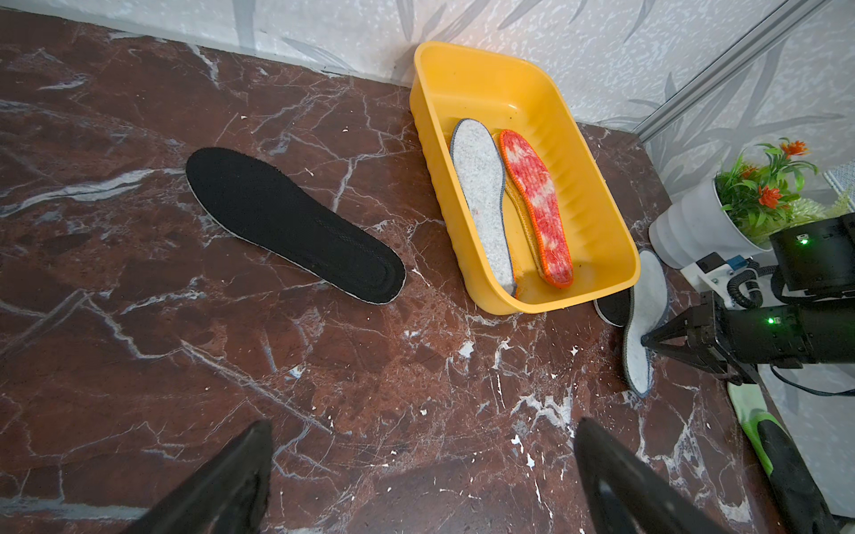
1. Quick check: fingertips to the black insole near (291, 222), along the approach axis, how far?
I'd say 226mm.
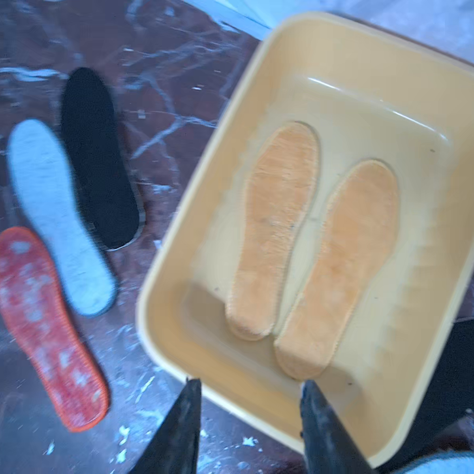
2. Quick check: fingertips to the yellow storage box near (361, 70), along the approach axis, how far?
I'd say 272mm.
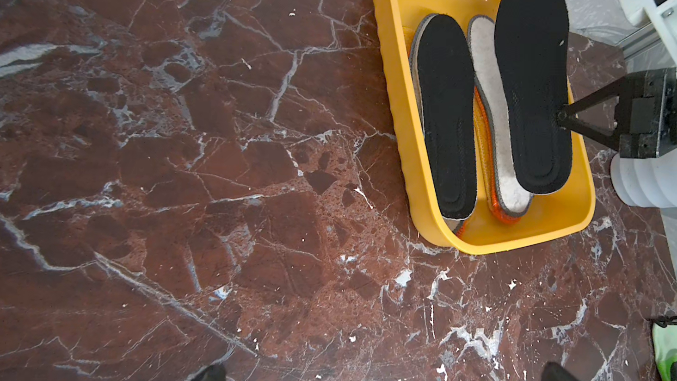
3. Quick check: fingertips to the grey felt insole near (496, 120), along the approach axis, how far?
I'd say 334mm.
